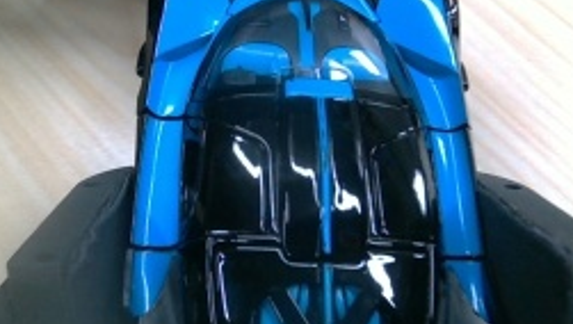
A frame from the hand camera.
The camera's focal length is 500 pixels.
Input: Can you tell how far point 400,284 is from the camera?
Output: 0.074 m.
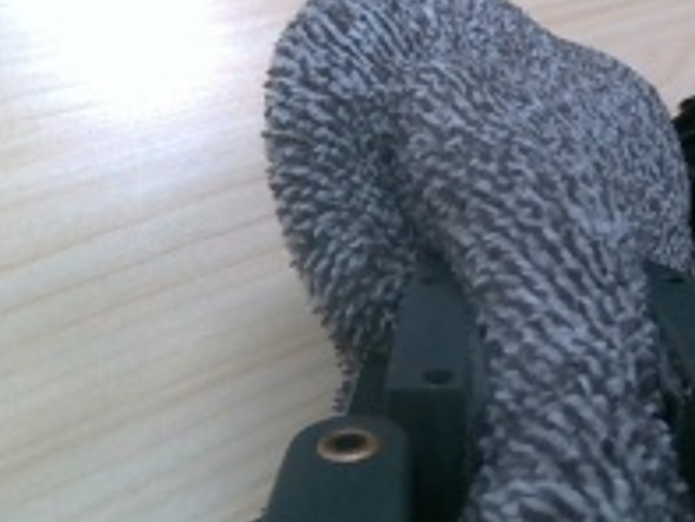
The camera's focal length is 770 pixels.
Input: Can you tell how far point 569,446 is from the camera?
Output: 0.059 m.
